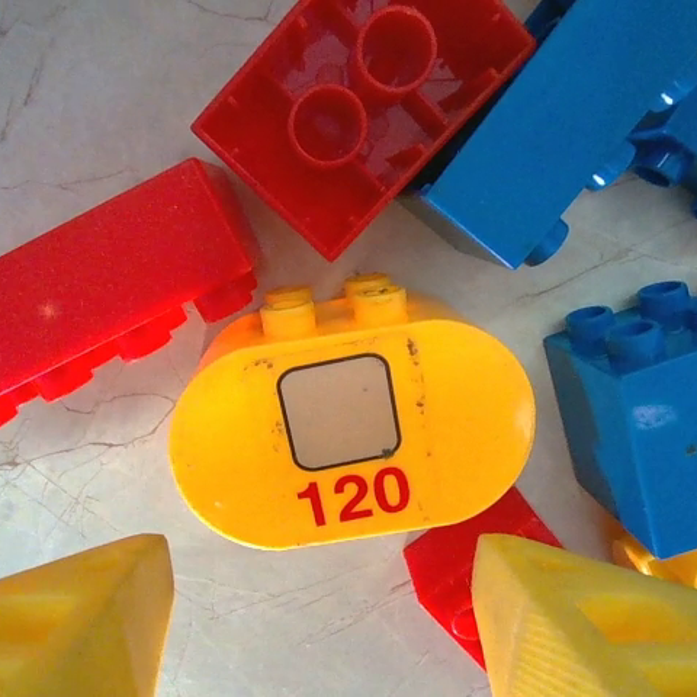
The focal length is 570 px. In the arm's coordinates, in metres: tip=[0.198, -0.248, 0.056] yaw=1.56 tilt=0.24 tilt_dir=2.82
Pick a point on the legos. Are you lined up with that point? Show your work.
Legos: pixel (356, 421)
Going straight down, the gripper lands at: (319, 537)
Offset right in the picture: about 0.007 m
Offset up in the picture: about 0.021 m
Picture right, in the arm's axes = (cos(yaw), sin(yaw)) = (cos(1.56), sin(1.56)) = (0.011, 1.000)
Picture up, in the arm's axes = (-sin(yaw), cos(yaw)) = (-1.000, 0.011)
Move = offset right * picture right + offset up * picture up = 0.007 * (0.011, 1.000) + 0.021 * (-1.000, 0.011) = (-0.021, 0.007) m
Goal = tip + move = (0.198, -0.248) + (-0.021, 0.007) = (0.177, -0.241) m
Length of the move = sqrt((-0.021)^2 + 0.007^2) = 0.022 m
Lined up (within 0.02 m)? 0.022 >= 0.02, so no
